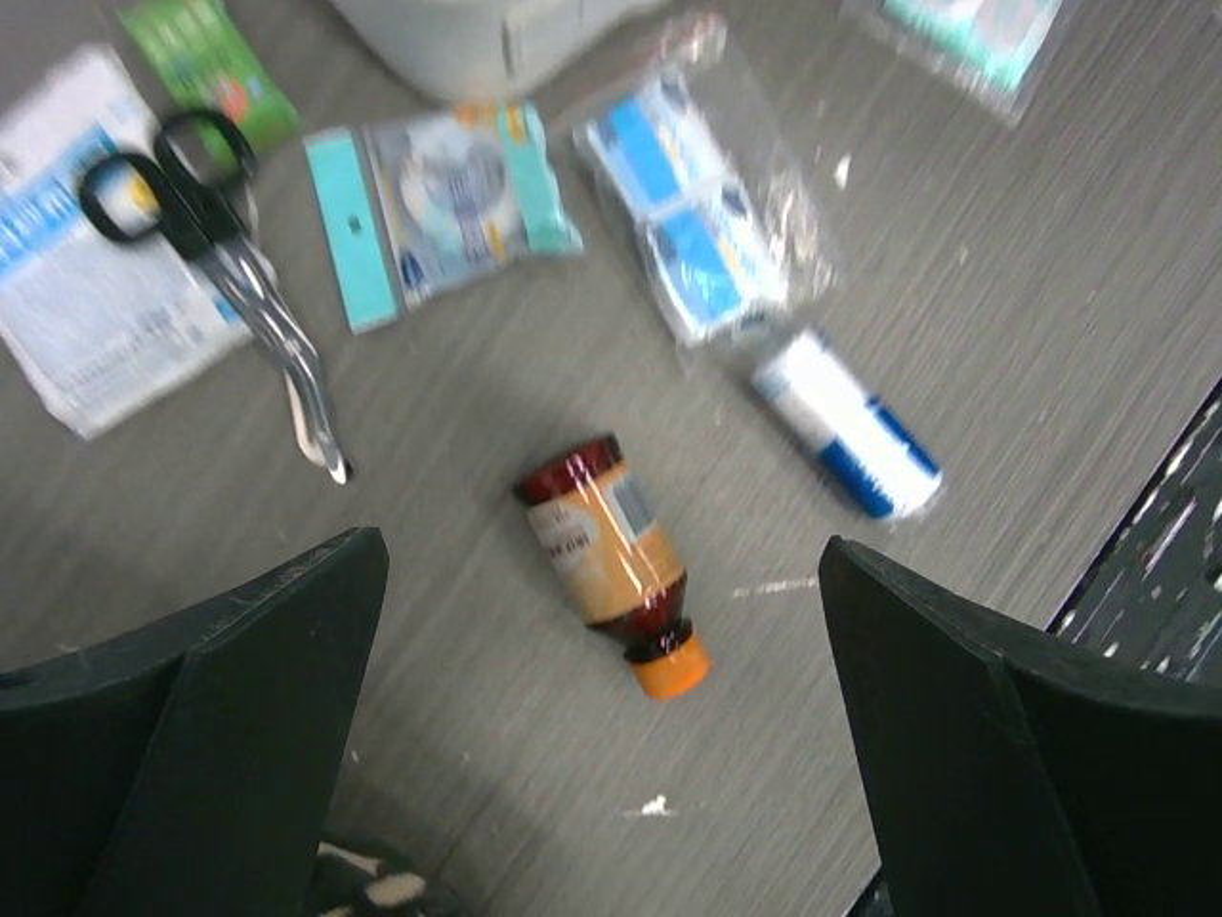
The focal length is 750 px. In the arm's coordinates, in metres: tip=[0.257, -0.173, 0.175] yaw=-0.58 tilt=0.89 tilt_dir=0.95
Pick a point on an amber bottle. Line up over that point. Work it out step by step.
Amber bottle: pixel (611, 564)
Spot straight below the gripper: (585, 511)
Gap right in the image ≈ 0.010 m
Gap up in the image ≈ -0.019 m
Image right, in the arm's axes = (cos(yaw), sin(yaw)) = (cos(-0.58), sin(-0.58)) = (0.836, -0.548)
Image up, in the arm's axes = (-sin(yaw), cos(yaw)) = (0.548, 0.836)
Move = gap right × image right + gap up × image up = 0.010 × (0.836, -0.548) + (-0.019) × (0.548, 0.836) = (-0.002, -0.021) m
Target = tip + move = (0.257, -0.173) + (-0.002, -0.021) = (0.255, -0.194) m
Distance to move = √((-0.002)² + (-0.021)²) = 0.021 m
Lined up before the move (within 0.02 m)? 0.021 ≥ 0.02, so no
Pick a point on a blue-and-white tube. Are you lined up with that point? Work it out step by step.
Blue-and-white tube: pixel (842, 423)
Spot straight below the gripper: (585, 511)
Gap right in the image ≈ 0.098 m
Gap up in the image ≈ 0.034 m
Image right, in the arm's axes = (cos(yaw), sin(yaw)) = (cos(-0.58), sin(-0.58)) = (0.836, -0.548)
Image up, in the arm's axes = (-sin(yaw), cos(yaw)) = (0.548, 0.836)
Move = gap right × image right + gap up × image up = 0.098 × (0.836, -0.548) + 0.034 × (0.548, 0.836) = (0.101, -0.025) m
Target = tip + move = (0.257, -0.173) + (0.101, -0.025) = (0.358, -0.198) m
Distance to move = √(0.101² + (-0.025)²) = 0.104 m
Lined up (within 0.02 m)? 0.104 ≥ 0.02, so no
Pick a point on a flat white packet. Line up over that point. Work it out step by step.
Flat white packet: pixel (86, 249)
Spot straight below the gripper: (585, 511)
Gap right in the image ≈ -0.185 m
Gap up in the image ≈ 0.094 m
Image right, in the arm's axes = (cos(yaw), sin(yaw)) = (cos(-0.58), sin(-0.58)) = (0.836, -0.548)
Image up, in the arm's axes = (-sin(yaw), cos(yaw)) = (0.548, 0.836)
Move = gap right × image right + gap up × image up = -0.185 × (0.836, -0.548) + 0.094 × (0.548, 0.836) = (-0.103, 0.180) m
Target = tip + move = (0.257, -0.173) + (-0.103, 0.180) = (0.154, 0.007) m
Distance to move = √((-0.103)² + 0.180²) = 0.207 m
Lined up before the move (within 0.02 m)? 0.207 ≥ 0.02, so no
